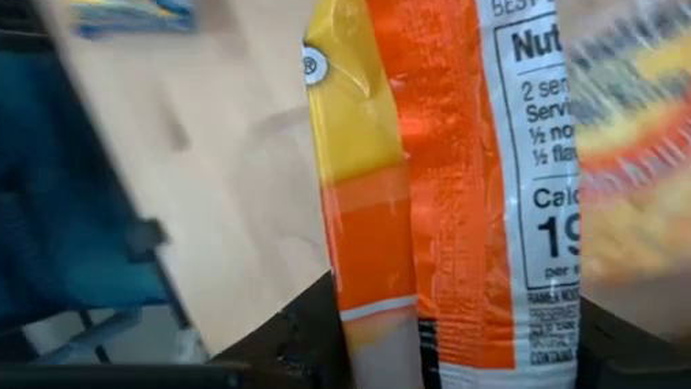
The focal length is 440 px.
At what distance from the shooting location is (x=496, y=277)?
61 millimetres

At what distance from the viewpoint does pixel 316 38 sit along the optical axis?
73 mm

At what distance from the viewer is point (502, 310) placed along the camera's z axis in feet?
0.202

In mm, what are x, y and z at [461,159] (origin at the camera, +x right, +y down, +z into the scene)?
(17, -5, 64)

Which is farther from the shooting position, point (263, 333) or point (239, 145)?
point (239, 145)

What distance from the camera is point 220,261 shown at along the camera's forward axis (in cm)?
37.5

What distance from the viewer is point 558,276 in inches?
2.34

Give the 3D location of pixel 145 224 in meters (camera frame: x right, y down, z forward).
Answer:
(-0.176, 0.026, 0.401)

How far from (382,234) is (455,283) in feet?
0.044

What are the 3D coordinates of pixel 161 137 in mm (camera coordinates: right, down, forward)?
(-152, -48, 378)

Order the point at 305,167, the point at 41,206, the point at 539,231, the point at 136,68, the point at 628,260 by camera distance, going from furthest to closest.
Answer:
the point at 41,206
the point at 136,68
the point at 305,167
the point at 628,260
the point at 539,231

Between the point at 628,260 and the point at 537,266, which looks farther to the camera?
the point at 628,260

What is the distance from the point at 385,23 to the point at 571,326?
53 millimetres

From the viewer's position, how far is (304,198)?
1.058 ft

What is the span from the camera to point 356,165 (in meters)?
0.070

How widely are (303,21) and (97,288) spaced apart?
673 millimetres

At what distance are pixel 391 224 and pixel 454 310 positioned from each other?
0.016m

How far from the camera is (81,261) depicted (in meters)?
0.755

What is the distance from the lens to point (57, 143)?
0.736 m

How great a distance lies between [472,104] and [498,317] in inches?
1.22

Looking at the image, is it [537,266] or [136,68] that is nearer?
[537,266]

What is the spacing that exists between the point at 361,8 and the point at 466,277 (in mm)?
45

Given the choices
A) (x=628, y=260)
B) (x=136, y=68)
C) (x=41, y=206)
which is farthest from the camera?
(x=41, y=206)
